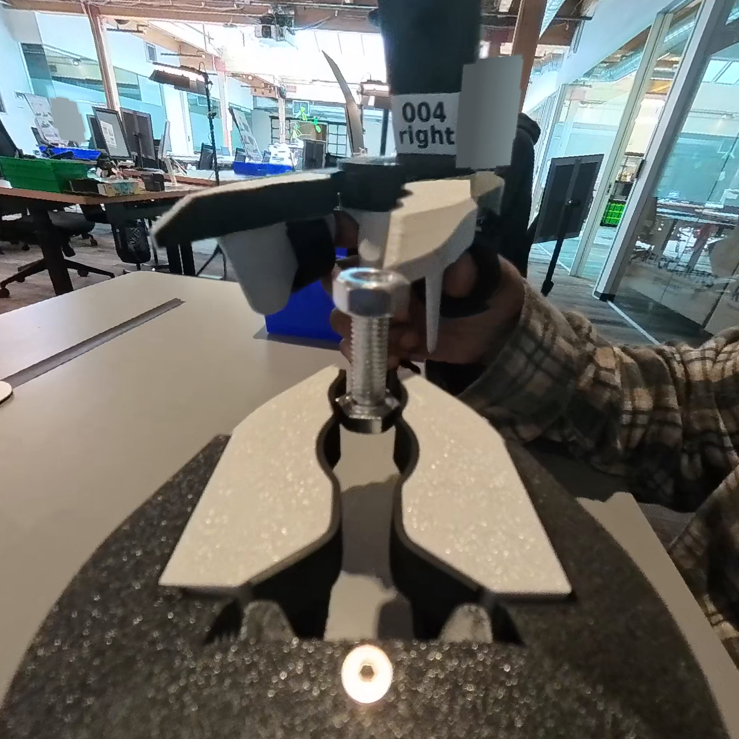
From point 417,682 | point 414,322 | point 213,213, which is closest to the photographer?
point 417,682

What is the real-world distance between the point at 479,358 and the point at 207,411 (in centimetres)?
26.1

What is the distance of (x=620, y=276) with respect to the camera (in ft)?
12.505

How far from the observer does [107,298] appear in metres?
0.645

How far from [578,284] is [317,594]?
5.059 m

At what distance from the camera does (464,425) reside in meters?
0.099

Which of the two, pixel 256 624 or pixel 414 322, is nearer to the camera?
pixel 256 624

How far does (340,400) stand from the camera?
0.374 ft

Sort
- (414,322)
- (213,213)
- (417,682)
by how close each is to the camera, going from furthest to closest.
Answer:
(414,322) > (213,213) > (417,682)

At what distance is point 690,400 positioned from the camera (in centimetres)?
32.3

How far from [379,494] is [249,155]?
5.413 metres

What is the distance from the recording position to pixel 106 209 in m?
2.090

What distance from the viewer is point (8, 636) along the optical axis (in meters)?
0.187

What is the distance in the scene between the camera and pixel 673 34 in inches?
151.83

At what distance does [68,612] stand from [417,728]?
5.2 cm

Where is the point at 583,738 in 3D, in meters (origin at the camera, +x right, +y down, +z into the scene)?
(0.024, 0.042, 0.041)

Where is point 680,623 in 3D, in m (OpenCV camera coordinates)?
(0.184, 0.151, 0.221)

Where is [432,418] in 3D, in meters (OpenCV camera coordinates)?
(0.016, 0.013, 0.101)

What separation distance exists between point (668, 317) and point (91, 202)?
12.579 feet

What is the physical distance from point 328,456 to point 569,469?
1.034 feet

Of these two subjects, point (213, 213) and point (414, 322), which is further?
point (414, 322)

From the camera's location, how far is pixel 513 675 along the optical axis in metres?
0.046
